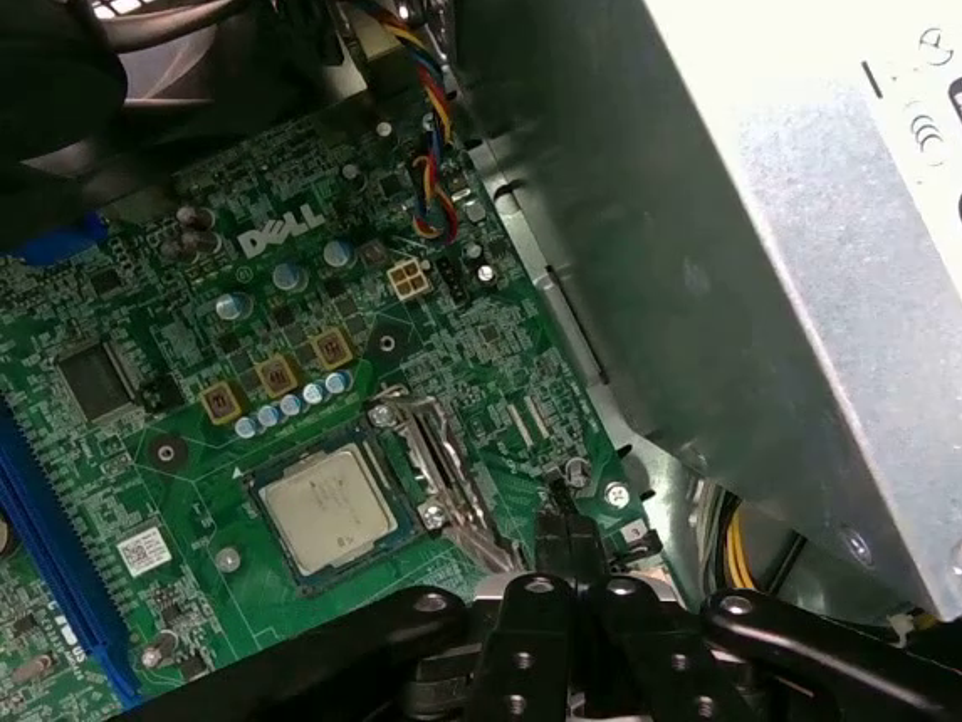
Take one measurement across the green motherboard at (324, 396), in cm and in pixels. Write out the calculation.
True size ≈ 15.9 cm
Opposite edges: (68, 514), (539, 297)
Size in the image = √((539 − 68)² + (514 − 297)²) = 519 px
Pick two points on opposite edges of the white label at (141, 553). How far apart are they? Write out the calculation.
True size ≈ 1.3 cm
Opposite edges: (124, 562), (163, 542)
Size in the image = √((163 − 124)² + (562 − 542)²) = 44 px
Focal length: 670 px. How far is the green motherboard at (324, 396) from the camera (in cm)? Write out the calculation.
Depth = focal length × true size / size in the image = 670 × 15.9 / 519 = 20.5 cm
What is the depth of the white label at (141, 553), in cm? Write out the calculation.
Depth = focal length × true size / size in the image = 670 × 1.3 / 44 = 19.8 cm
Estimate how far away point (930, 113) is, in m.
0.076
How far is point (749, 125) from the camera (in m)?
0.074
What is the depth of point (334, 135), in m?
0.206
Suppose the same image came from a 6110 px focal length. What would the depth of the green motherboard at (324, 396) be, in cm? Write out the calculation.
Depth = focal length × true size / size in the image = 6110 × 15.9 / 519 = 187.2 cm
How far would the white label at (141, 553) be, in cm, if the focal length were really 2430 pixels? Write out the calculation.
Depth = focal length × true size / size in the image = 2430 × 1.3 / 44 = 71.8 cm
